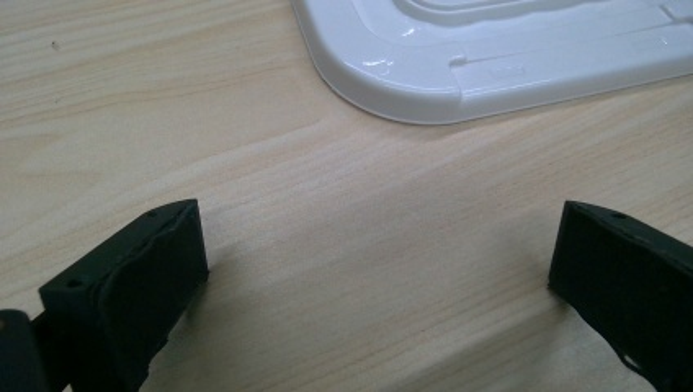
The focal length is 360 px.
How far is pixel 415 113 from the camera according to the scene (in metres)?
0.116

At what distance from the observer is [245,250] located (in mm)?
101

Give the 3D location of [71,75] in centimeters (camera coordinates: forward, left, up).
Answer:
(13.1, 10.2, 4.5)

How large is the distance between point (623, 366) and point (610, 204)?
0.152ft

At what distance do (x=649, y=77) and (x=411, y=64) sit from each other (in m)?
0.089

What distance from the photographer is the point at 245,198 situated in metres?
0.108

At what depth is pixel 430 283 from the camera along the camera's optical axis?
0.317 feet

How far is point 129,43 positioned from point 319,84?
78 mm

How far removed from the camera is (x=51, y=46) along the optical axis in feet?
0.451

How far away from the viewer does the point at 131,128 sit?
0.120 meters

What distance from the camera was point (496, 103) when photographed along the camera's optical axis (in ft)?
0.384

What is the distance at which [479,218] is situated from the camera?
0.105 metres

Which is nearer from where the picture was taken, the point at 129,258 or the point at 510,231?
the point at 129,258

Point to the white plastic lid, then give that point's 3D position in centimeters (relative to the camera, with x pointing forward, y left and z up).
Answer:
(491,57), at (12.0, -4.9, 4.7)

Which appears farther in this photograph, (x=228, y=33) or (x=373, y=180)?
(x=228, y=33)

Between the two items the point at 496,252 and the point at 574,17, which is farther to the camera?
the point at 574,17

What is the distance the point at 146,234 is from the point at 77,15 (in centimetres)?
13.4

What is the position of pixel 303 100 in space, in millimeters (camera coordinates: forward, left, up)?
(125, 15, 34)
